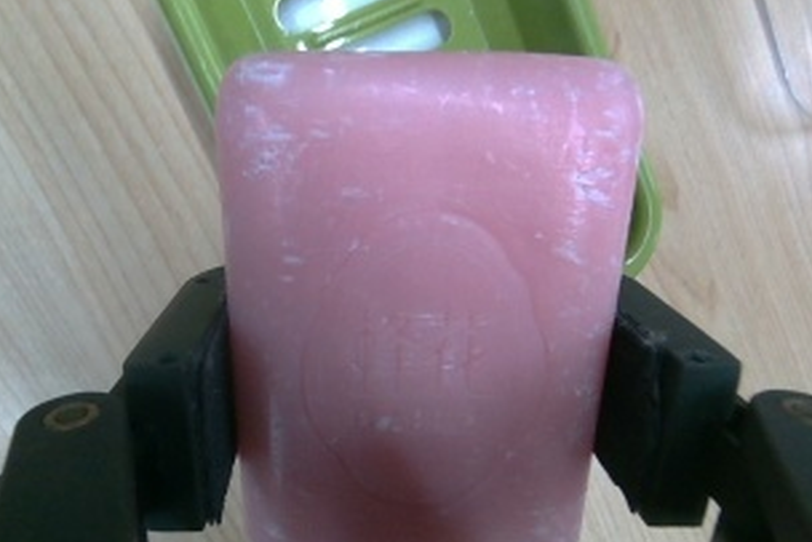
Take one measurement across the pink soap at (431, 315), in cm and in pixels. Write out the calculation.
Physical span ≈ 4.2 cm
Opposite edges: (231, 315), (610, 315)
Span in pixels = 610 - 231 = 379 px
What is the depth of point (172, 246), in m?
0.161
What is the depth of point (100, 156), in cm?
15.7
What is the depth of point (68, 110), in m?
0.155
